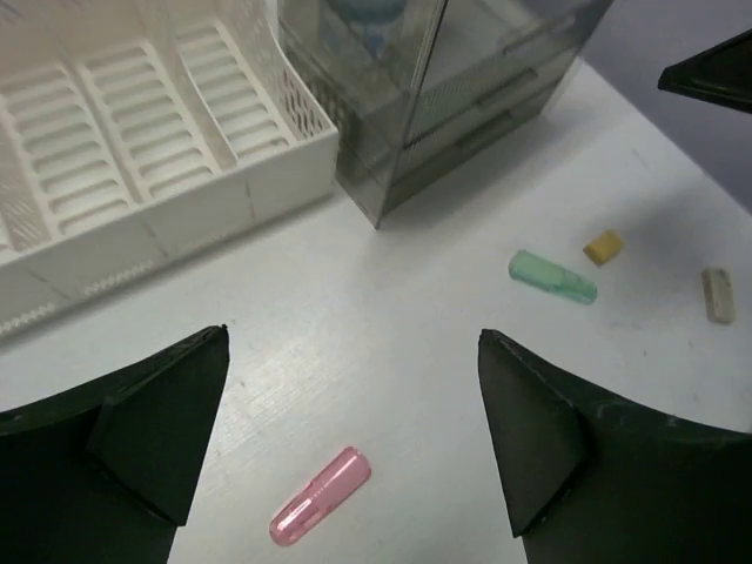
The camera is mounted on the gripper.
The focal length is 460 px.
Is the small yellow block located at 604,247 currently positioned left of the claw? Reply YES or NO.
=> NO
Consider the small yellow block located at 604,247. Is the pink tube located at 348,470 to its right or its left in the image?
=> left
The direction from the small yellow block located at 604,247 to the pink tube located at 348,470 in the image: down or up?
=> down
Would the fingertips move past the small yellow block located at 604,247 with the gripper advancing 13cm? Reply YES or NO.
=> NO
